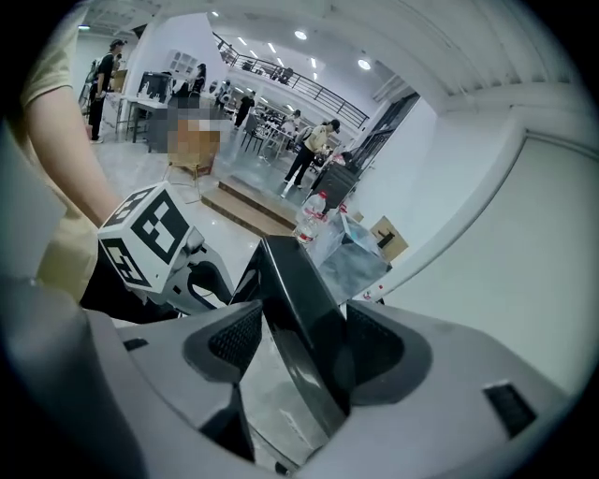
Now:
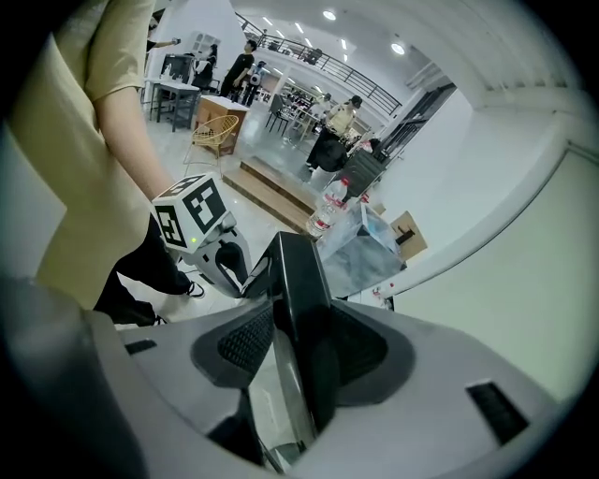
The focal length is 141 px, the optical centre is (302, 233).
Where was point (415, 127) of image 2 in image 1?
[383, 138]
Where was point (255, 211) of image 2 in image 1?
[237, 231]
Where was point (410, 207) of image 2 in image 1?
[386, 211]
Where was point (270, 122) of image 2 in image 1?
[246, 141]
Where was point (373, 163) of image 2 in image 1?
[347, 174]
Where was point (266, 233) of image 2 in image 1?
[248, 249]
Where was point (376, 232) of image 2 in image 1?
[359, 239]
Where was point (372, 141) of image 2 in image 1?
[343, 154]
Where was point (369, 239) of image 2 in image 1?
[353, 245]
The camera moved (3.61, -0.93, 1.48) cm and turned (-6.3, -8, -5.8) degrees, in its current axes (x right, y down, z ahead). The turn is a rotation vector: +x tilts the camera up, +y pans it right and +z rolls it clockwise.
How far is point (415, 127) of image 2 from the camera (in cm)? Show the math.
In image 1: (383, 138)
Lens distortion: too large to triangulate
Estimated depth ≈ 252.5 cm
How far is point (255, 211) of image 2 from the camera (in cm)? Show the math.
In image 1: (237, 231)
Lens distortion: small
Corrected for the turn = (237, 231) rotated by (6.3, 8, 5.8) degrees = (260, 211)
Shift in x = 260 − 255 = 5 px, too small to triangulate
Estimated depth ≈ 155.3 cm
